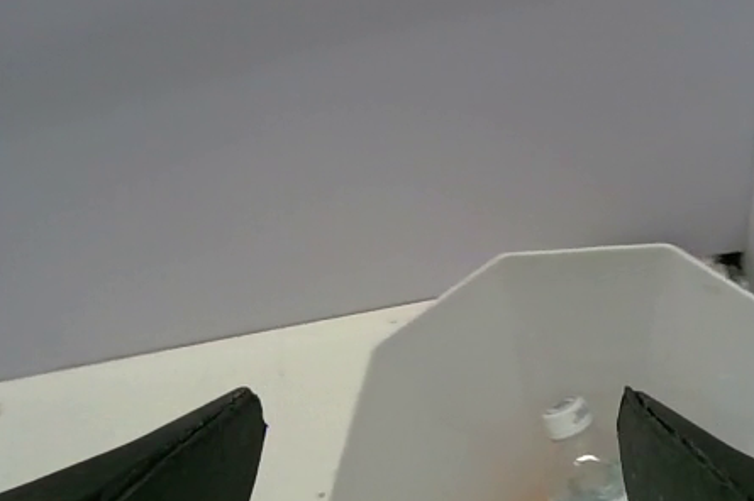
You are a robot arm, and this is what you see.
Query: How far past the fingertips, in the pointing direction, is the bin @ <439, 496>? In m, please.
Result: 0.086
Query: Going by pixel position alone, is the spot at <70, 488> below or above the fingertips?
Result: below
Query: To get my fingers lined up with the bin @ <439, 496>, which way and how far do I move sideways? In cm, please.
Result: left 1.1
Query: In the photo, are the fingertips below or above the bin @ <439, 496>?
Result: above
